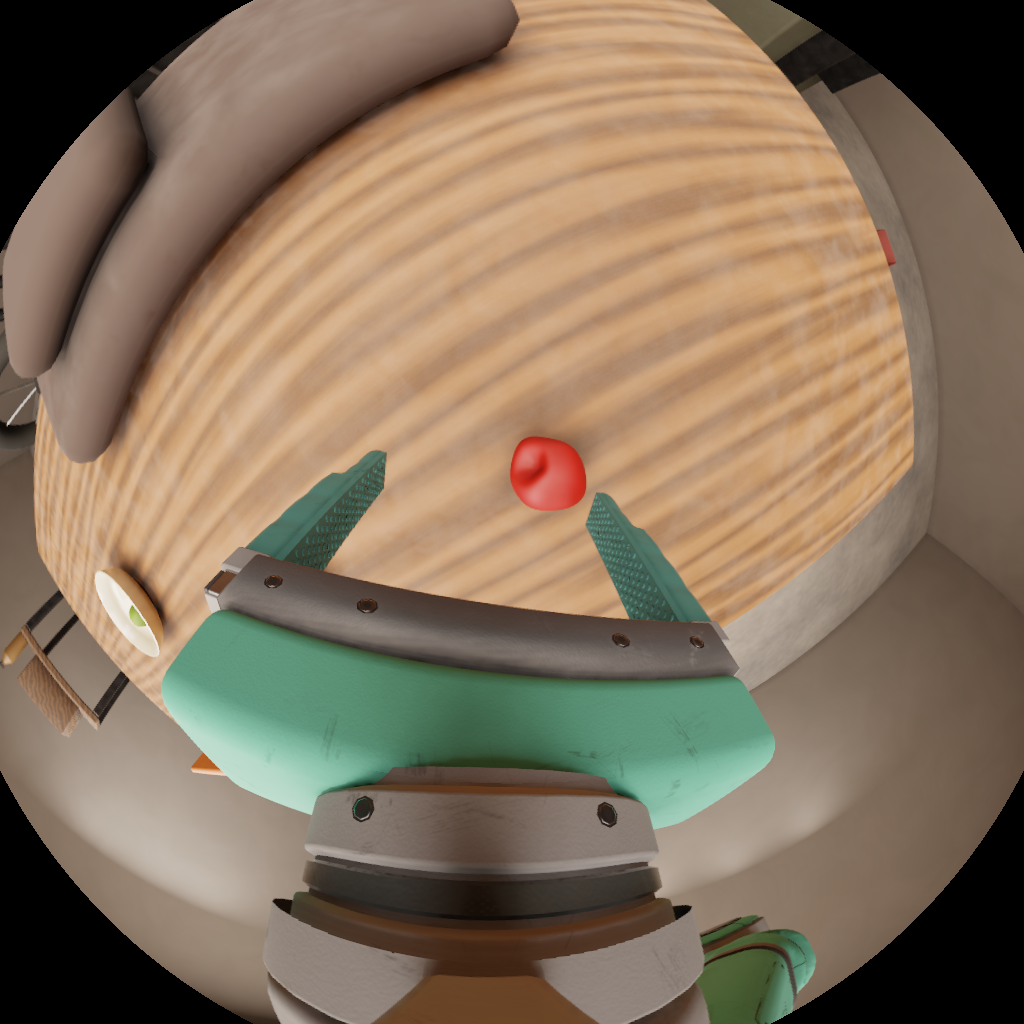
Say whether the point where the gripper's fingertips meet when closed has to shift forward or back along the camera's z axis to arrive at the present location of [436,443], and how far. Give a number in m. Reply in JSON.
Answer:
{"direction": "forward", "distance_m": 0.045}

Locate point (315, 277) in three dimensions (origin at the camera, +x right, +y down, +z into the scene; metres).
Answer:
(-0.148, -0.177, 0.189)

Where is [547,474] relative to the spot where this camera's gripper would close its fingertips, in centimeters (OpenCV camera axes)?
(3.6, -1.0, 1.1)

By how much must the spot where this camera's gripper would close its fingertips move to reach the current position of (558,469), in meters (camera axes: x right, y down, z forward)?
(0.043, -0.014, 0.012)

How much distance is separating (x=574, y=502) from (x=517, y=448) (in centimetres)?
5.4

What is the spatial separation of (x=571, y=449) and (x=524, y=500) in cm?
4.7

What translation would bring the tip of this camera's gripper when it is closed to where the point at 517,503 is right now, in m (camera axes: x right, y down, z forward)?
(0.018, 0.007, 0.069)

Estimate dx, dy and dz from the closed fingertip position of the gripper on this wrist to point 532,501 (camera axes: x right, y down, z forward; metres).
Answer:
(0.027, 0.007, 0.016)

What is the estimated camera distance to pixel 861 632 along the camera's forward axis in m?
1.464

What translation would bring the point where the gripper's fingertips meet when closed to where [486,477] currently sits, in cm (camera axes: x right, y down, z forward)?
(-0.6, -1.3, 5.9)

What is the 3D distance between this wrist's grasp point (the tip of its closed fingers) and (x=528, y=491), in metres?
0.028

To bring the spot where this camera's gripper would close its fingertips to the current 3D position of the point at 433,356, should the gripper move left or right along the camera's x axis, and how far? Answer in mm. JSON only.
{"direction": "left", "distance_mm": 42}

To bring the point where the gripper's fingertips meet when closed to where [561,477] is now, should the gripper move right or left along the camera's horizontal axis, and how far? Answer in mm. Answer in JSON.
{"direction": "right", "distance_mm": 45}

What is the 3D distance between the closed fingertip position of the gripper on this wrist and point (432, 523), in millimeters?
93

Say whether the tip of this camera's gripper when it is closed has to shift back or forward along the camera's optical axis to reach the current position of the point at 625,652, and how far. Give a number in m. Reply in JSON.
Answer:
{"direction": "back", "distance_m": 0.135}

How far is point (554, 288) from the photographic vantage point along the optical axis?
20.6 centimetres

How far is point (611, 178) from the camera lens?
0.164 m

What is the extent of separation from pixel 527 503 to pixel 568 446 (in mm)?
48

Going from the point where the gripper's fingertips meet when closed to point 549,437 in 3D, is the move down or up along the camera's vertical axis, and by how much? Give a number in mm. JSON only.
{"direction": "up", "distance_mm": 42}

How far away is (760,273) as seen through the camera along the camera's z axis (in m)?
0.192
